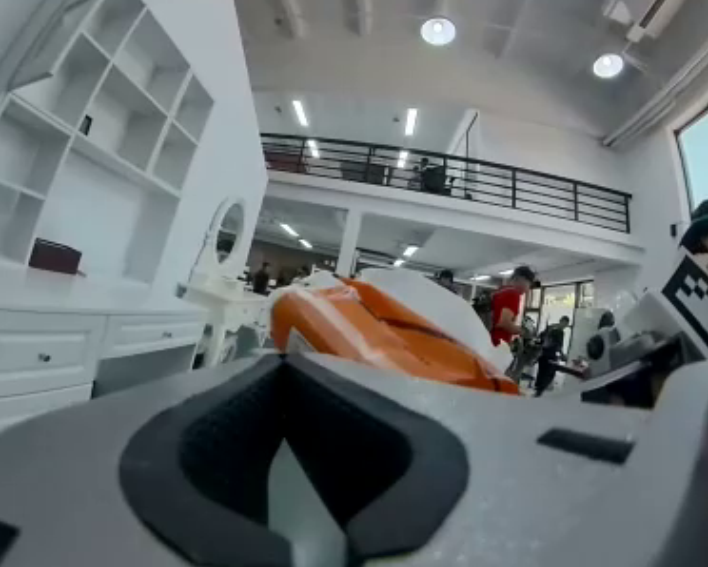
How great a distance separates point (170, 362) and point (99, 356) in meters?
0.660

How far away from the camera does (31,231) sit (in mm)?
552

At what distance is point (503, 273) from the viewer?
7.174m

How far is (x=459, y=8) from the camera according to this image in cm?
382.5

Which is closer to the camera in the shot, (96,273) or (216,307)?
(96,273)

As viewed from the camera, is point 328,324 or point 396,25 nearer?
point 328,324

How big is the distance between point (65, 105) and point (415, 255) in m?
7.062

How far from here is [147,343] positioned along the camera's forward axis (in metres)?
0.848

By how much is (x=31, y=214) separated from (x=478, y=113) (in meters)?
6.781

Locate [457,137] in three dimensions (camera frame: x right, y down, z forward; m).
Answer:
(2.661, -3.360, 6.448)

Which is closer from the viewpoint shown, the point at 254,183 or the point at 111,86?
the point at 111,86

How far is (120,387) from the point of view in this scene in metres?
1.238

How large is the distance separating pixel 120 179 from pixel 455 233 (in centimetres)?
497.4

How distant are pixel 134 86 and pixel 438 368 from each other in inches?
53.37

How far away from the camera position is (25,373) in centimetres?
40.1

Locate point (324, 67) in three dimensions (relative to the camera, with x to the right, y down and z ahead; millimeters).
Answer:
(-408, -4499, 4969)

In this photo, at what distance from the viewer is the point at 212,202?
6.599ft

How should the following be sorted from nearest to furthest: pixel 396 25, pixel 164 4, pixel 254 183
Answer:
pixel 164 4 < pixel 254 183 < pixel 396 25

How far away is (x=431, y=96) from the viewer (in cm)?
513.4

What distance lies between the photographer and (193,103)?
128.2 centimetres

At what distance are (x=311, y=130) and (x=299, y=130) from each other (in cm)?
33.5

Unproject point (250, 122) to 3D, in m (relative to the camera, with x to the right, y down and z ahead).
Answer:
(-0.914, -1.477, 2.242)

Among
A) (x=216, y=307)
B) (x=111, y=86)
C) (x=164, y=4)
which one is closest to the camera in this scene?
(x=111, y=86)
